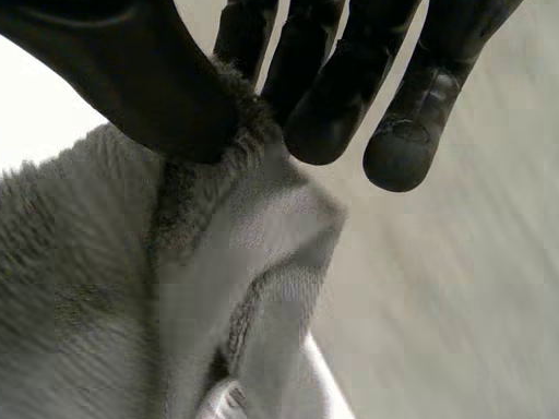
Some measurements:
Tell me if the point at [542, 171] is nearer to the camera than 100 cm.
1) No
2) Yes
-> 2
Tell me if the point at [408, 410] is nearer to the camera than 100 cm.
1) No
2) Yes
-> 2
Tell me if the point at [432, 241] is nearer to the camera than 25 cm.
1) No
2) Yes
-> 1
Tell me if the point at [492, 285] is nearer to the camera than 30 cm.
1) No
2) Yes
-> 1
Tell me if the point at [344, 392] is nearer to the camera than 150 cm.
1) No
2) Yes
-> 2
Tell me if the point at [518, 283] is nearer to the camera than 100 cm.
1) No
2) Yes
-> 2
